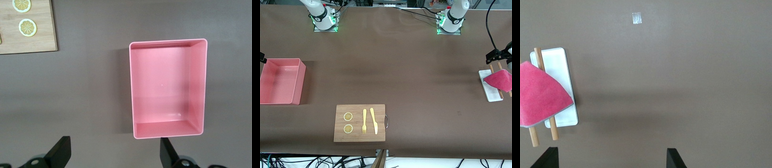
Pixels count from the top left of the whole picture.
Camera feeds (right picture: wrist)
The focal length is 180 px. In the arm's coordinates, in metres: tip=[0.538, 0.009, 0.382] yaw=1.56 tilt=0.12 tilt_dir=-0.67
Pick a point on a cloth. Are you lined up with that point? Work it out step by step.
Cloth: pixel (529, 94)
Going straight down, the gripper lands at: (631, 79)
Gap right in the image ≈ -0.229 m
Gap up in the image ≈ -0.007 m
Image right, in the arm's axes = (cos(yaw), sin(yaw)) = (cos(1.56), sin(1.56)) = (0.011, 1.000)
Image up, in the arm's axes = (-sin(yaw), cos(yaw)) = (-1.000, 0.011)
Move = gap right × image right + gap up × image up = -0.229 × (0.011, 1.000) + (-0.007) × (-1.000, 0.011) = (0.004, -0.229) m
New position = tip + move = (0.538, 0.009) + (0.004, -0.229) = (0.542, -0.220) m
Length of the move = √(0.004² + (-0.229)²) = 0.229 m
Lined up (within 0.02 m)? 0.229 ≥ 0.02, so no
